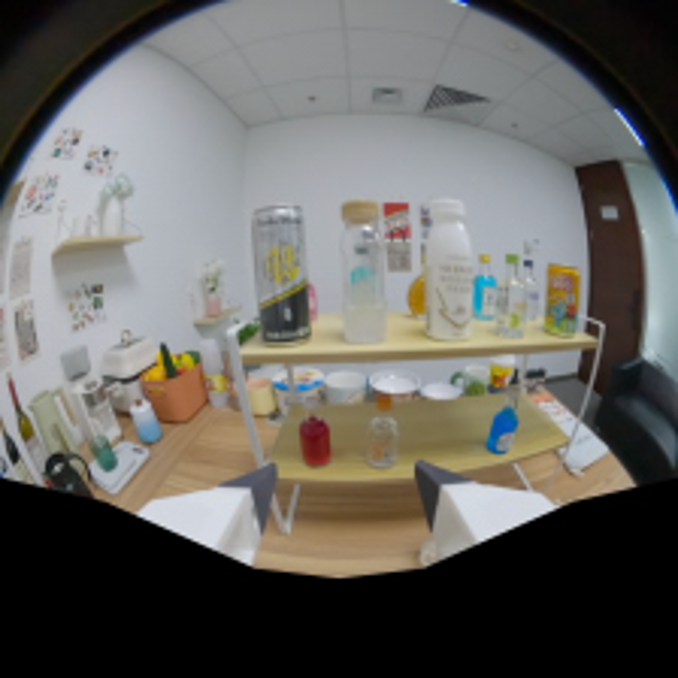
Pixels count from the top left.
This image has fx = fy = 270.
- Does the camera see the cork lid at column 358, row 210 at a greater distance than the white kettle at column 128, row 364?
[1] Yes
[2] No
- [2]
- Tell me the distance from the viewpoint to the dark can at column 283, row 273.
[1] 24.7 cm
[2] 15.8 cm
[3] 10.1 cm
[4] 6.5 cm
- [1]
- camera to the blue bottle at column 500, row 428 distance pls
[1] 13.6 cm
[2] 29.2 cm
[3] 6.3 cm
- [2]
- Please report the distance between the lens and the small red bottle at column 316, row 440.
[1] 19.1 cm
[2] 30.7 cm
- [2]
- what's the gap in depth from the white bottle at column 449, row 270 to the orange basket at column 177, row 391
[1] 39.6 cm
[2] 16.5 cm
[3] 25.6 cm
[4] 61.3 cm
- [1]
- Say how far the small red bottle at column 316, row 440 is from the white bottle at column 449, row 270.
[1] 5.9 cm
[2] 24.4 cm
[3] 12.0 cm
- [2]
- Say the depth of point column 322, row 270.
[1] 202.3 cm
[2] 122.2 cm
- [1]
